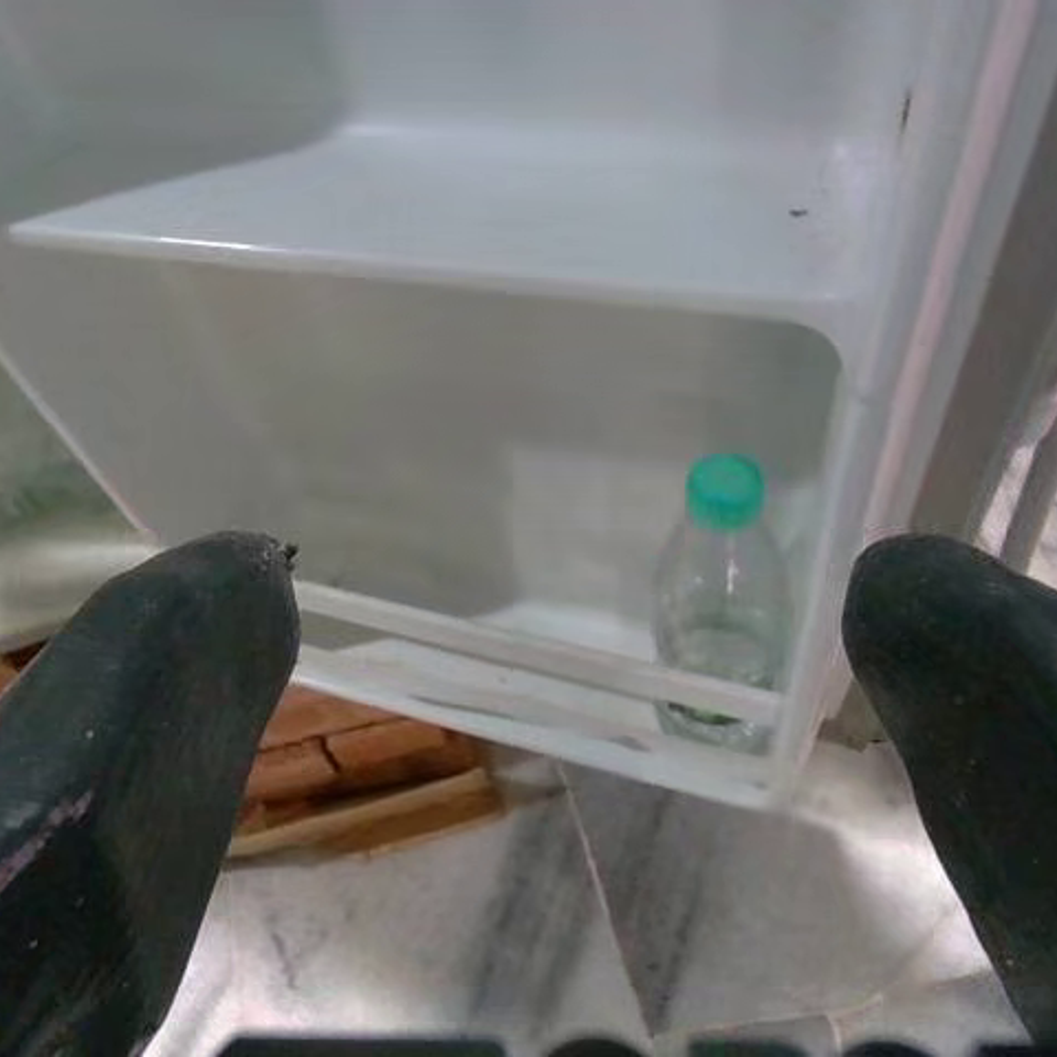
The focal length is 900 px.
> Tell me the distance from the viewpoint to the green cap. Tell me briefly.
That's 37.2 centimeters.
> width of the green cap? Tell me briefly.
Something like 3.3 centimeters.
